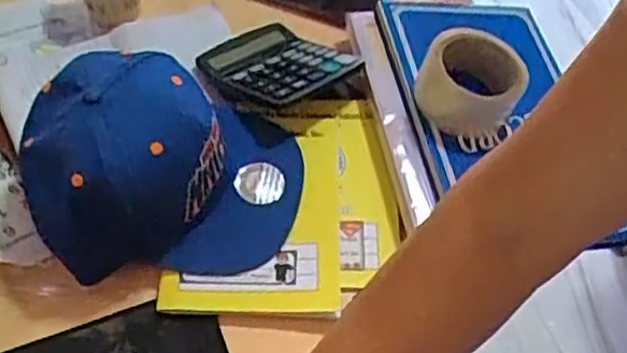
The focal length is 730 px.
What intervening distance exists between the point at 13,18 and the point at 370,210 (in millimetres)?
454

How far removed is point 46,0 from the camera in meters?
0.823

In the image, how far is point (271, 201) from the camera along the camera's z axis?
0.660m

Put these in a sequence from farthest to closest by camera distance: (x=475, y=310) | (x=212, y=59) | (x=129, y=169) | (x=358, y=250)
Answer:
(x=212, y=59)
(x=358, y=250)
(x=129, y=169)
(x=475, y=310)

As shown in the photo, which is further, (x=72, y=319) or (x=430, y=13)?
(x=430, y=13)

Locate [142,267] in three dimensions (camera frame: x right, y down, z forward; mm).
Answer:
(-144, 76, 615)

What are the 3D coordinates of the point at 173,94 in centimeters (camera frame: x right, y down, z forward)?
(-11.2, -6.6, 58.5)

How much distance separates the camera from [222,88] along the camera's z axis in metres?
0.703

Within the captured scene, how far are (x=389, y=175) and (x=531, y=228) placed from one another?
0.876 feet

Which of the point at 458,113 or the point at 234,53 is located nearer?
the point at 458,113

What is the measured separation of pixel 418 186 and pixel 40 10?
0.468 metres

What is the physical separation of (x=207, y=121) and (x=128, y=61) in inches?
3.15

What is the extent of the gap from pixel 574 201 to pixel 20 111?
0.547 meters

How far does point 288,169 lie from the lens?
0.685 meters

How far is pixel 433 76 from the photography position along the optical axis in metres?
0.692

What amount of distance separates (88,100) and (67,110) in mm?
21

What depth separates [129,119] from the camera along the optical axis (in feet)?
1.827

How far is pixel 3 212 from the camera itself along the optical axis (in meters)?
0.658

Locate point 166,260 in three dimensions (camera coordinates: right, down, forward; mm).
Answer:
(-125, 72, 622)

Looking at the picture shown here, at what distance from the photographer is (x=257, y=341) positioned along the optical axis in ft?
2.006

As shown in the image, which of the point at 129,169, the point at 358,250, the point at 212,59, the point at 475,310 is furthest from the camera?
the point at 212,59

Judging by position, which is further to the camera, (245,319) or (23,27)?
(23,27)

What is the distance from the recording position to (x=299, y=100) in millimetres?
704
